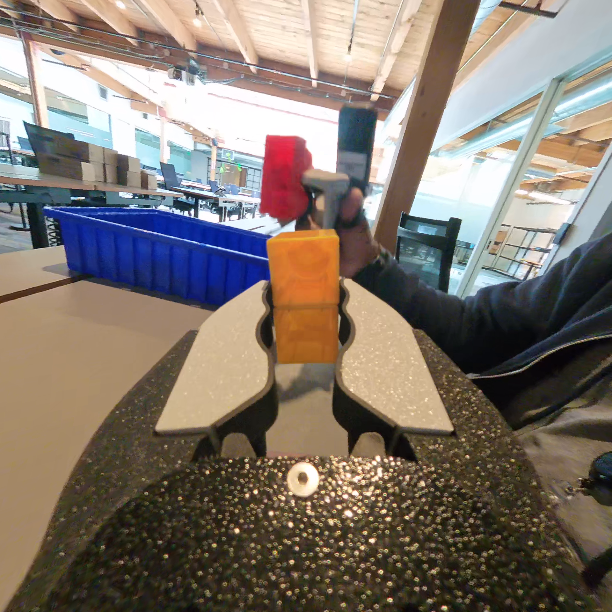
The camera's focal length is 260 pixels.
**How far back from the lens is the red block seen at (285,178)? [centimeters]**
Roughly 20.1 centimeters.

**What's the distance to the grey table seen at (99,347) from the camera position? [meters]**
Roughly 0.284 meters.

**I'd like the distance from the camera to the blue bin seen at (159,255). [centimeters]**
Roughly 41.9 centimeters.

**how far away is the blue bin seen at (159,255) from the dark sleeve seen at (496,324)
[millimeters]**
Roughly 528 millimeters.

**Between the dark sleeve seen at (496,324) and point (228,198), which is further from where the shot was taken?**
Point (228,198).

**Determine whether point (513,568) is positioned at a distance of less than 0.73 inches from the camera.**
No.

